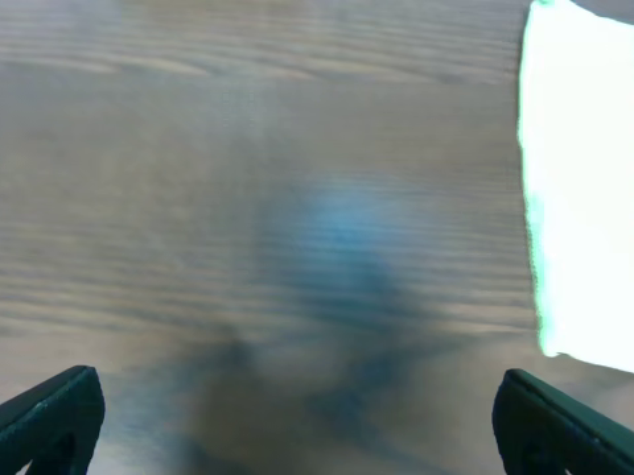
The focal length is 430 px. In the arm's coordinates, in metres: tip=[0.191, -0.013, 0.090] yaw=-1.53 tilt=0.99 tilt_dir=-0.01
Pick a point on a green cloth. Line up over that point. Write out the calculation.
Green cloth: at (614, 77)
Where the gripper would land: (272, 436)
Offset right in the image ≈ 0.247 m
Offset up in the image ≈ 0.245 m
Image right, in the arm's axes = (cos(yaw), sin(yaw)) = (cos(-1.53), sin(-1.53)) = (0.041, -0.999)
Image up, in the arm's axes = (-sin(yaw), cos(yaw)) = (0.999, 0.041)
Move = offset right × image right + offset up × image up = 0.247 × (0.041, -0.999) + 0.245 × (0.999, 0.041) = (0.255, -0.237) m
Goal = tip + move = (0.191, -0.013) + (0.255, -0.237) = (0.446, -0.250) m
Length of the move = √(0.255² + (-0.237)²) = 0.348 m
Lined up to begin with (within 0.02 m)? 0.348 ≥ 0.02, so no
